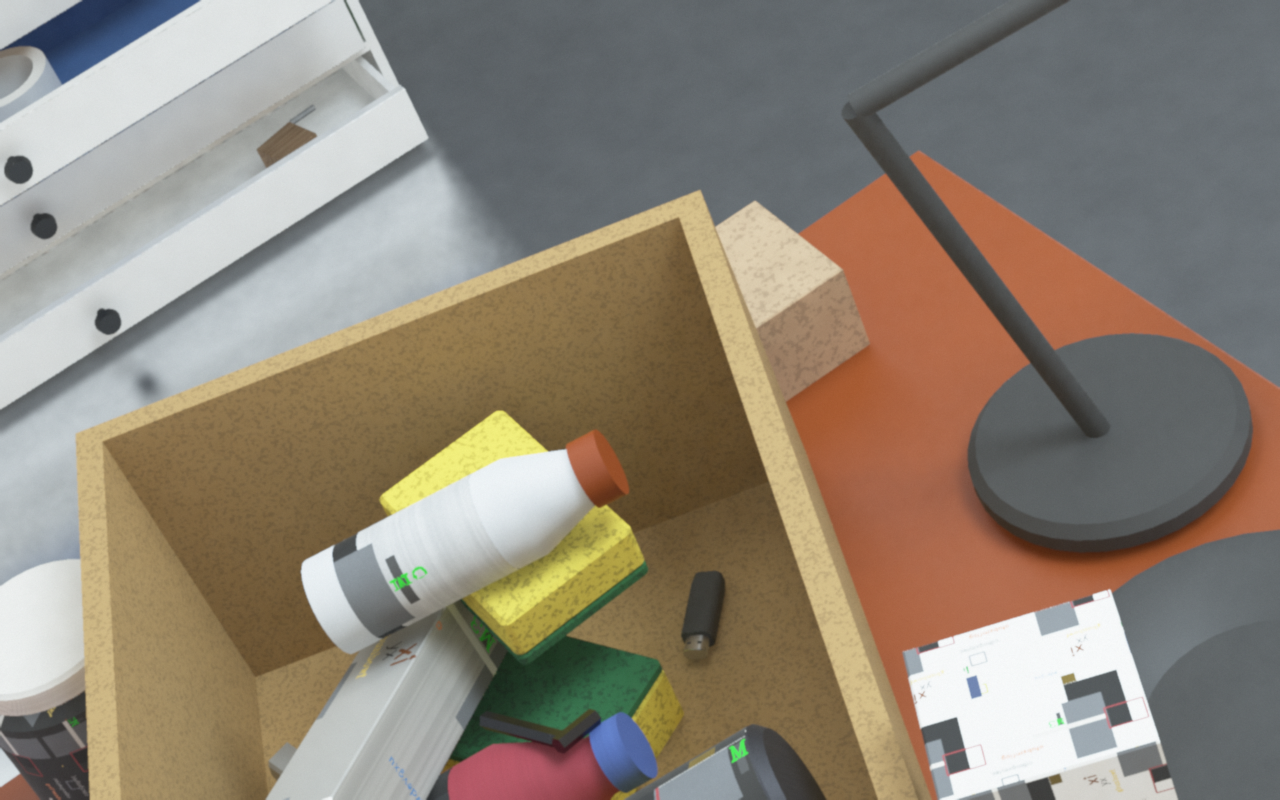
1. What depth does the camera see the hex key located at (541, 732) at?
Approximately 108.6 cm.
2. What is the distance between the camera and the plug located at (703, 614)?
About 121.8 cm.
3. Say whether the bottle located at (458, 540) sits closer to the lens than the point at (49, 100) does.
yes
